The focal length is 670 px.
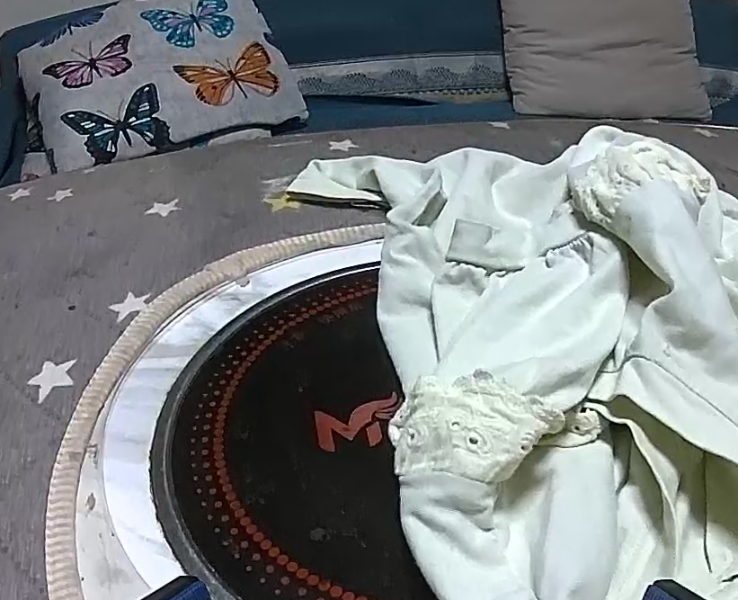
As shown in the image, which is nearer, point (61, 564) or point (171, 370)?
point (61, 564)

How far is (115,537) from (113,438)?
0.168 ft

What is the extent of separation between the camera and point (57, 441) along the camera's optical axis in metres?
0.241

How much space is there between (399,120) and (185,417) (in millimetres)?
1442

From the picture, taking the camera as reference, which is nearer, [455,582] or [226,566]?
[455,582]

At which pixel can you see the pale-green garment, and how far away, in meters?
(604, 375), 0.216 meters

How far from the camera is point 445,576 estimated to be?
17.0cm

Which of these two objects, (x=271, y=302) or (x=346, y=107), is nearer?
(x=271, y=302)

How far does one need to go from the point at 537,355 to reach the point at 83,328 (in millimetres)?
218

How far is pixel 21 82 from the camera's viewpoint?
5.100ft

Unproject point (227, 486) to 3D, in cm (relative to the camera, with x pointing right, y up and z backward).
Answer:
(-5.1, -6.4, -22.5)

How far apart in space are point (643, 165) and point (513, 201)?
11.1cm

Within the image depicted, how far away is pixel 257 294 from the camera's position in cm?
33.2

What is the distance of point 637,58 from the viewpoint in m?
1.672

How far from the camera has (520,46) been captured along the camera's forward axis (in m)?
1.717

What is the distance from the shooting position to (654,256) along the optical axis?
0.734 ft

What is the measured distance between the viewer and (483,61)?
5.902 ft

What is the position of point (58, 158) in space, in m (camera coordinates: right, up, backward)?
(-0.691, 0.337, -1.352)
